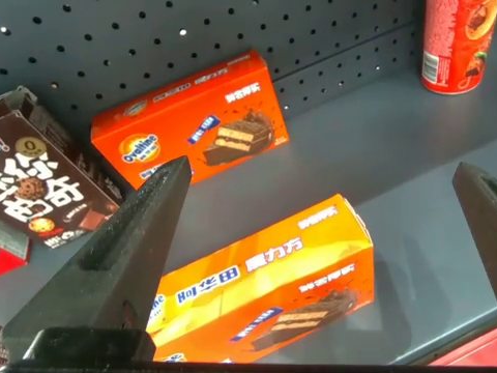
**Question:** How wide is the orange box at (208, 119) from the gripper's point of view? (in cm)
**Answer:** 10.5

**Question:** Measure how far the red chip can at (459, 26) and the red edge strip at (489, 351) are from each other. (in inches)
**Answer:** 11.3

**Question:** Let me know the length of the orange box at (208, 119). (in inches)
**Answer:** 6.9

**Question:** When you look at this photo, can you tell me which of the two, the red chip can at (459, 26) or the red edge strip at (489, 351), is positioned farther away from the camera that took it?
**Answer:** red chip can

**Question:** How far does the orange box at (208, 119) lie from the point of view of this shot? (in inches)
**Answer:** 13.3

